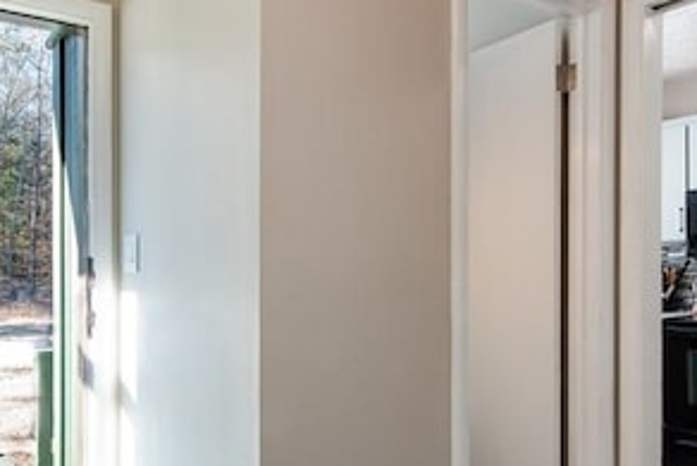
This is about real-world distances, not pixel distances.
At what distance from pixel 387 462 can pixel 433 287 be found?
457 millimetres

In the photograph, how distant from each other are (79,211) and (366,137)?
4.02 ft

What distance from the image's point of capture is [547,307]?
2285mm

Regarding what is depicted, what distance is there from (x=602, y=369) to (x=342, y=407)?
104 cm

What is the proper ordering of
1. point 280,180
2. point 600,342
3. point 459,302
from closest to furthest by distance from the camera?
point 280,180
point 459,302
point 600,342

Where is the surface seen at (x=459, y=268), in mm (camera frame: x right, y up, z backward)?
(287, -101, -1749)

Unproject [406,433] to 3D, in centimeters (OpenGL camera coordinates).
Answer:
(14, -51, -163)

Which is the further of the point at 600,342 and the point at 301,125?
the point at 600,342

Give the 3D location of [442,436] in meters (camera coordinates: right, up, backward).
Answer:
(0.24, -0.54, -1.70)

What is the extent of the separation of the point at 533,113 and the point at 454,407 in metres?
1.14

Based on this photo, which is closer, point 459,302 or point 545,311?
point 459,302

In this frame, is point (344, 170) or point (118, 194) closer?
point (344, 170)

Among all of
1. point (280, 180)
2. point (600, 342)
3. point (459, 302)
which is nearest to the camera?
point (280, 180)

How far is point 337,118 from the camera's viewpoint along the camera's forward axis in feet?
5.08

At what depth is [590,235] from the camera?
2176 mm

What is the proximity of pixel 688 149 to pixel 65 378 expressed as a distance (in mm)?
3974

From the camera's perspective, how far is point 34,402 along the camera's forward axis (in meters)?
2.56

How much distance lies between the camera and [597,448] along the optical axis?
2134mm

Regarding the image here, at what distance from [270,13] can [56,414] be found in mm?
1720

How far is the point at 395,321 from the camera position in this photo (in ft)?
5.34

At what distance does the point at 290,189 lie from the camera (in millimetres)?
1462

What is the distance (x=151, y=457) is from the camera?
76.2 inches

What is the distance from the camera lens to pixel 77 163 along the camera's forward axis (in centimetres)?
229
